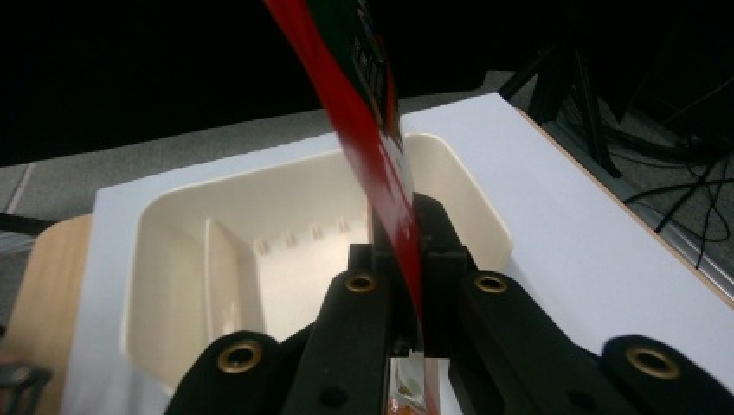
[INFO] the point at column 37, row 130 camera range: 114.5 cm
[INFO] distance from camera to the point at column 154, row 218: 27.1 cm
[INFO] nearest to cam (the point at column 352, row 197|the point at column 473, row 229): The point at column 473, row 229
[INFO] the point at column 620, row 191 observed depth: 119.6 cm
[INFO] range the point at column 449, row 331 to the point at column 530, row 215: 31.6 cm
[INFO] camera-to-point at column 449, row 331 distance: 8.1 cm
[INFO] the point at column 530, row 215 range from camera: 36.3 cm
